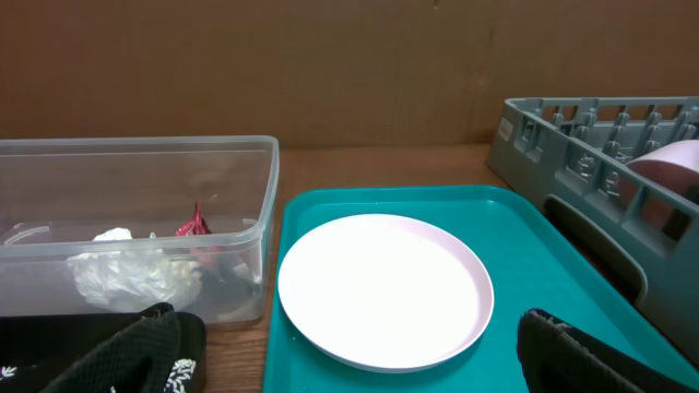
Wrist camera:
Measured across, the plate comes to 17.9 cm.
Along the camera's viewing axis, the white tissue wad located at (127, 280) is 24.4 cm out.
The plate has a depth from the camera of 31.2 cm.
